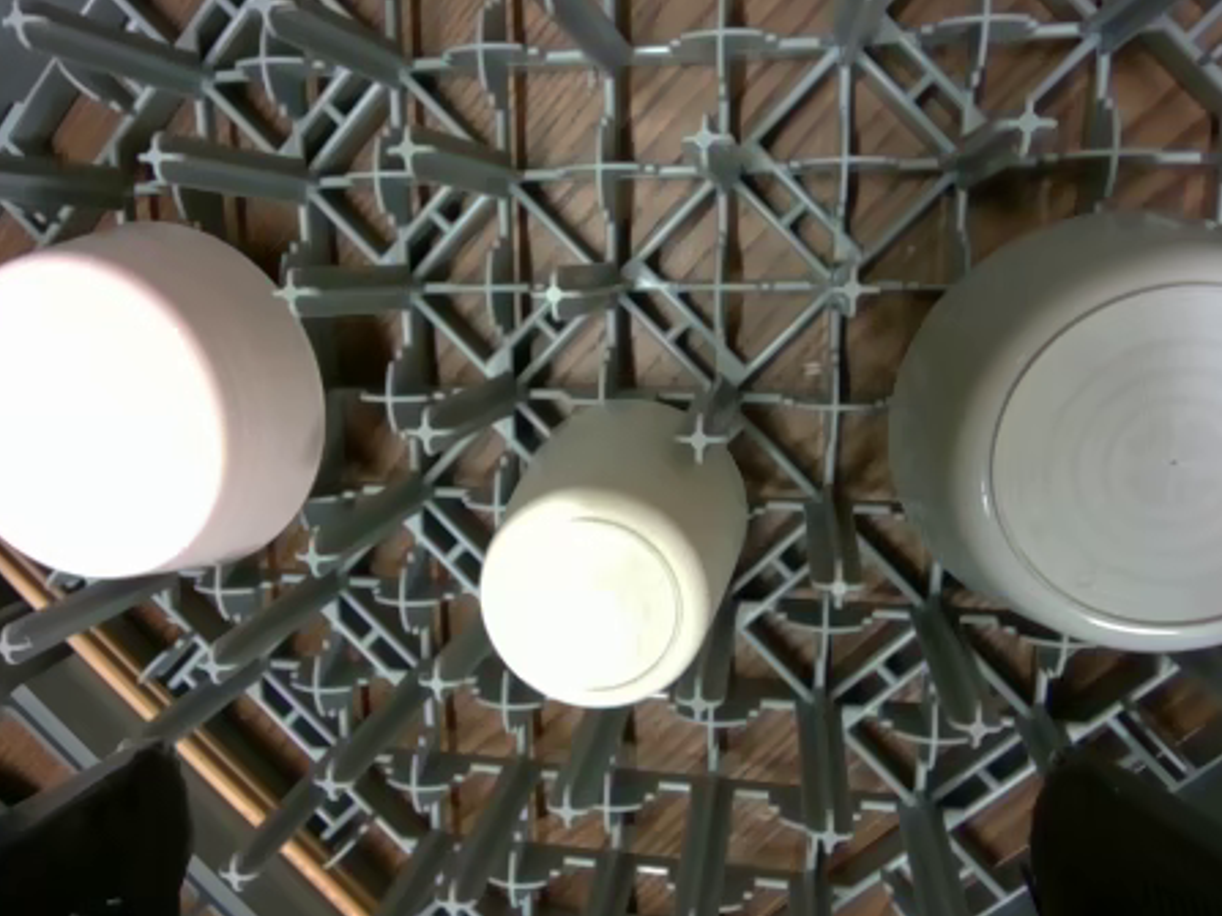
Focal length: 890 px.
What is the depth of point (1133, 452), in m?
0.204
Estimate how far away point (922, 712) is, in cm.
30.7
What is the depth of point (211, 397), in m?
0.253
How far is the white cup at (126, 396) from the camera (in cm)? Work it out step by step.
Real size ≈ 10.0 cm
Edges: (78, 239), (179, 568)
Size in the image = √((179 - 78)² + (568 - 239)²) = 344 px
Distance = focal length · real size / size in the image = 890 · 10.0 / 344 = 25.9 cm
